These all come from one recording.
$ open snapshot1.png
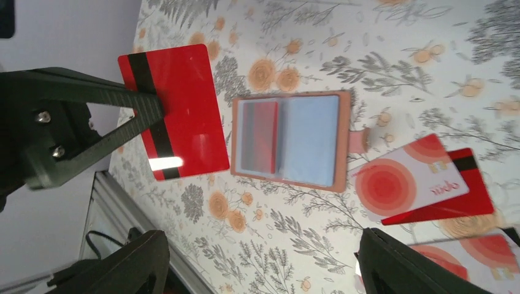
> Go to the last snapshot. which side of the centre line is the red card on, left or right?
left
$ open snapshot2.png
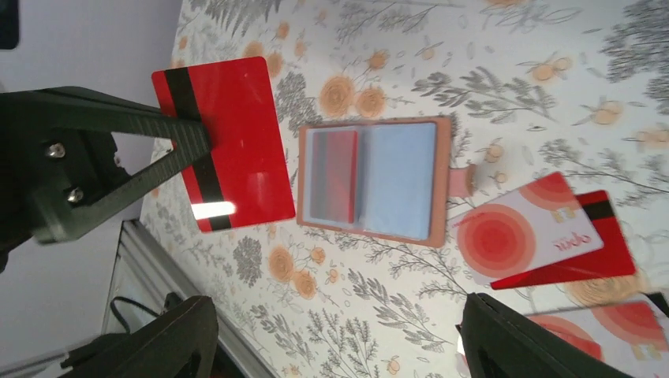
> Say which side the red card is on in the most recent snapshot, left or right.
left
